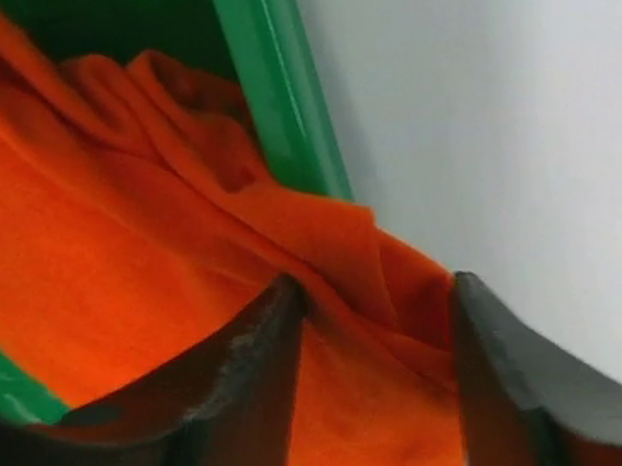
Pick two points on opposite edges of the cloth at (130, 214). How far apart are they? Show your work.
Actual size ≈ 9.0 cm
Opposite edges: (20, 366), (227, 83)
Apparent size = √((227 − 20)² + (366 − 83)²) = 351 px
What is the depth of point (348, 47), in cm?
19.7
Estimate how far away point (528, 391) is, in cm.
8.2
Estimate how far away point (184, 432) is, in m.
0.07
